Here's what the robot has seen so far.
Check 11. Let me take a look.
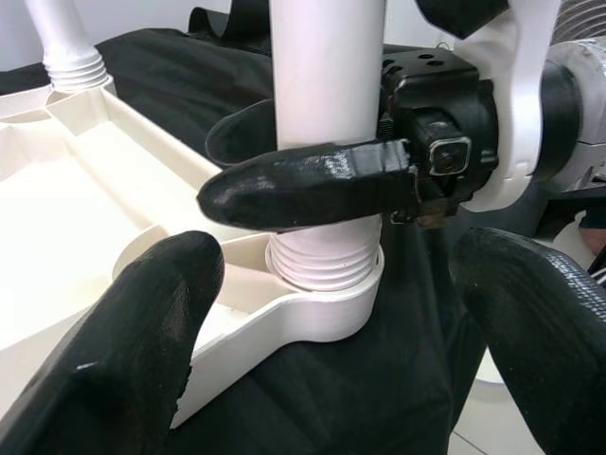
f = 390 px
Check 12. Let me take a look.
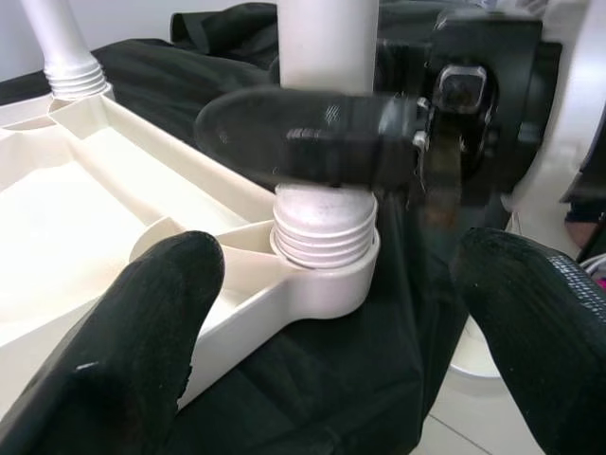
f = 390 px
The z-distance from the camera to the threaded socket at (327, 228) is 7.0 in.
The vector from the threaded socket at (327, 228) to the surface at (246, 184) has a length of 3.1 in.
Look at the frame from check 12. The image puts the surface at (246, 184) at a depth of 9.3 in.
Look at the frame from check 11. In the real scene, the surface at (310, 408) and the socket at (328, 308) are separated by 1.7 in, point to point.
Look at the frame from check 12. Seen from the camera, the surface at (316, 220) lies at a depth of 6.9 in.
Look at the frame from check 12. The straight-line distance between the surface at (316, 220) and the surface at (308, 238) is 0.4 in.
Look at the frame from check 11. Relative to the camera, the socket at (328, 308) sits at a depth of 6.4 in.
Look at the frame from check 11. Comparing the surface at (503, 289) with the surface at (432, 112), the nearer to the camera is the surface at (503, 289).
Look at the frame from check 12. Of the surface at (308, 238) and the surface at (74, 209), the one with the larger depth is the surface at (74, 209).
